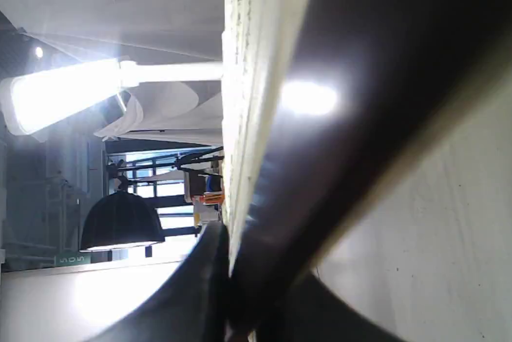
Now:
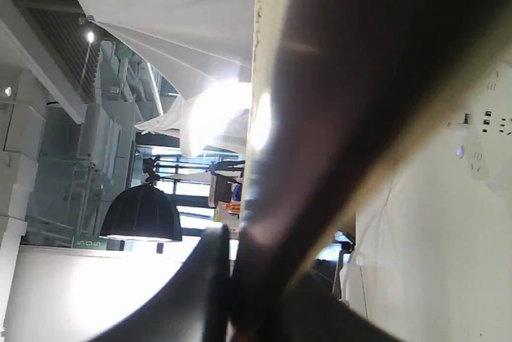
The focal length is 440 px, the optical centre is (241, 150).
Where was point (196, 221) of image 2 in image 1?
[178, 220]
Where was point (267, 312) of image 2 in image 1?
on the gripper
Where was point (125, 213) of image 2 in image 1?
[102, 223]
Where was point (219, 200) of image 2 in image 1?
[194, 194]
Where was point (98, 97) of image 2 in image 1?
hidden
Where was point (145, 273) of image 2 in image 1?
[134, 279]
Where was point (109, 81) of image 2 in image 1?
hidden
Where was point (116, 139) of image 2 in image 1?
[84, 151]
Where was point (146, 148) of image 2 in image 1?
[119, 156]
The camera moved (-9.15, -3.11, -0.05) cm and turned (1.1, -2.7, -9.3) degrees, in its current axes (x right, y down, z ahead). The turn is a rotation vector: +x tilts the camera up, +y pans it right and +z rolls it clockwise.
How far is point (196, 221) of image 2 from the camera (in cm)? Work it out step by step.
Same point in image 1: (178, 220)
Lens distortion: small
With the camera's turn undone = (178, 220) rotated by (-1.1, 2.7, 9.3) degrees = (188, 219)
Shift in x = 188 − 196 = -8 px, too small to triangulate
Depth ≈ 504.5 cm
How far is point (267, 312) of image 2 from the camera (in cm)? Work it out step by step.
Same point in image 1: it moves with the camera, so can't triangulate
Depth ≈ 7.4 cm
